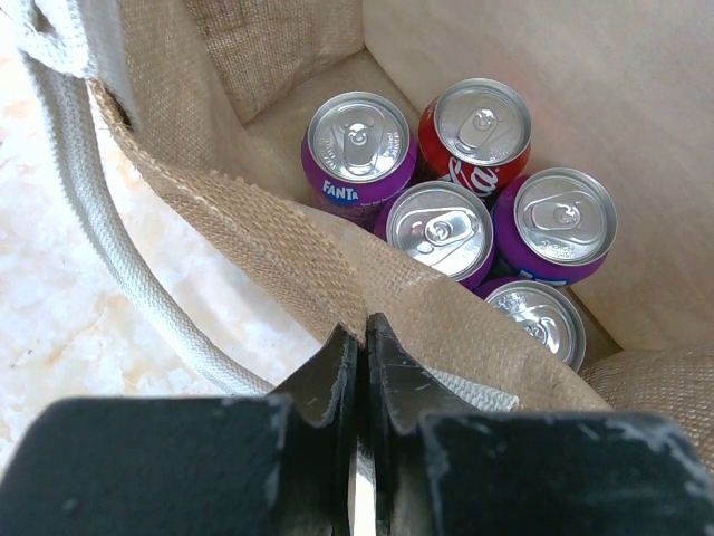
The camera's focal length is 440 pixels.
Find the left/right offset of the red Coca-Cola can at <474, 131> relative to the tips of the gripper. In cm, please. 6 cm to the right
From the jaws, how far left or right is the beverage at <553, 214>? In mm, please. 97 mm to the right
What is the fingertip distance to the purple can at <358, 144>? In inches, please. 5 in
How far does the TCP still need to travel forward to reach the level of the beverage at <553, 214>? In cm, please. 8 cm
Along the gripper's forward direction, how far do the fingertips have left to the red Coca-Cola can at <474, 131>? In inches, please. 5 in
